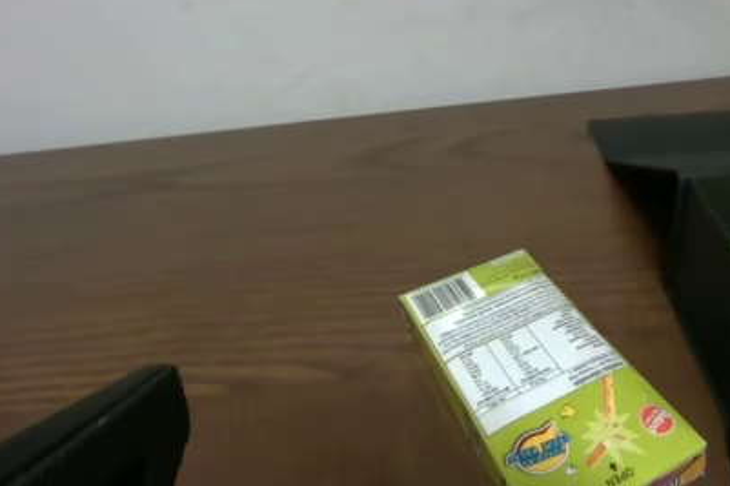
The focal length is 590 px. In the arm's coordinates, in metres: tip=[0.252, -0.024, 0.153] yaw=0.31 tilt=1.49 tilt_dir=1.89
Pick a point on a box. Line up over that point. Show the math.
Box: pixel (587, 445)
Where the gripper would land: below the image
Offset right in the image ≈ 0.045 m
Offset up in the image ≈ 0.089 m
Image right, in the arm's axes = (cos(yaw), sin(yaw)) = (cos(0.31), sin(0.31)) = (0.952, 0.305)
Image up, in the arm's axes = (-sin(yaw), cos(yaw)) = (-0.305, 0.952)
Move = offset right * image right + offset up * image up = 0.045 * (0.952, 0.305) + 0.089 * (-0.305, 0.952) = (0.016, 0.098) m
Target = tip + move = (0.252, -0.024) + (0.016, 0.098) = (0.268, 0.074) m
Length of the move = sqrt(0.016^2 + 0.098^2) = 0.099 m
Lined up to begin with (within 0.02 m)? 0.099 >= 0.02, so no
